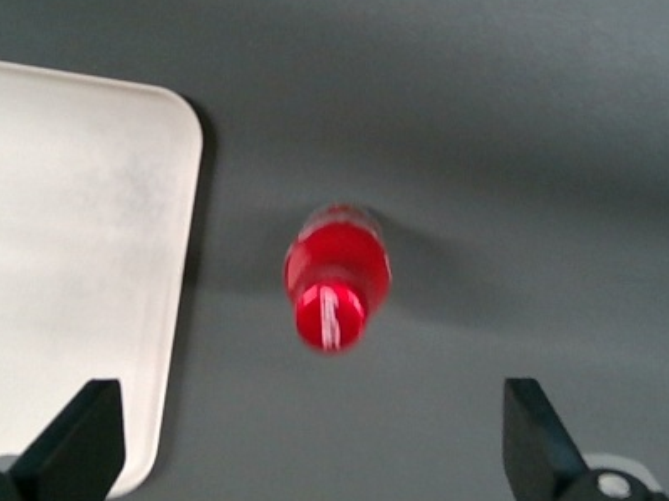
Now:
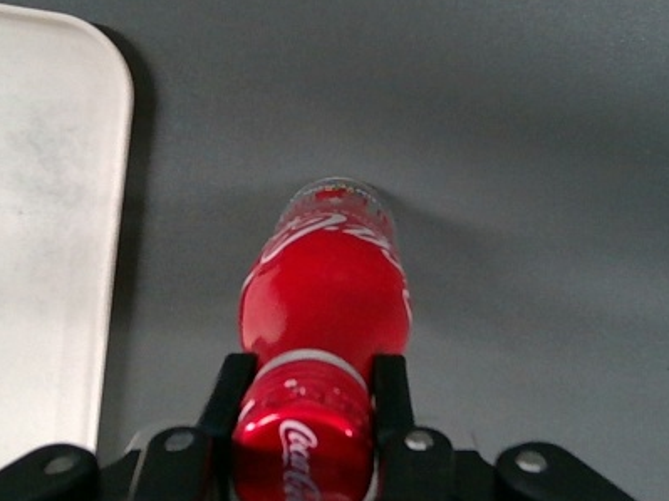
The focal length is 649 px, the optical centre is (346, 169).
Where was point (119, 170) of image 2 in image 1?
[190, 194]
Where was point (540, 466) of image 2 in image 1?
on the gripper
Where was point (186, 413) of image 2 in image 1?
[232, 373]
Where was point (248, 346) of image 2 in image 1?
[298, 278]
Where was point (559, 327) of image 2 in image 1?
[502, 310]
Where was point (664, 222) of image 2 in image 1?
[575, 233]
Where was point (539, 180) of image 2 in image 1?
[485, 203]
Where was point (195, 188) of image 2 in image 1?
[243, 208]
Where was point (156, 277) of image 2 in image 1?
[213, 272]
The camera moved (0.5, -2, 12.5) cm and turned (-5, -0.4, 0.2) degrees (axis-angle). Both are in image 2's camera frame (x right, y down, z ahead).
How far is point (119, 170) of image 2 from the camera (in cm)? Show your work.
Same point in image 1: (190, 194)
Lens distortion: small
Without the rotation = (190, 194) rotated by (5, 0.4, -0.2) degrees = (195, 138)
Parallax in x = 195 - 119 = 76 px
Pixels from centre = 195 - 346 = -151 px
Depth = (focal length * move right - pixels from centre * move ahead) / parallax = (649 * 0.5 - (-151) * 12.5) / 76 = (324.5 - (-1887.5)) / 76 = 2212 / 76 = 29.1 cm
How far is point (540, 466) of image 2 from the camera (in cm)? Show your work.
Same point in image 1: it moves with the camera, so can't triangulate
Estimated depth ~ 9.9 cm
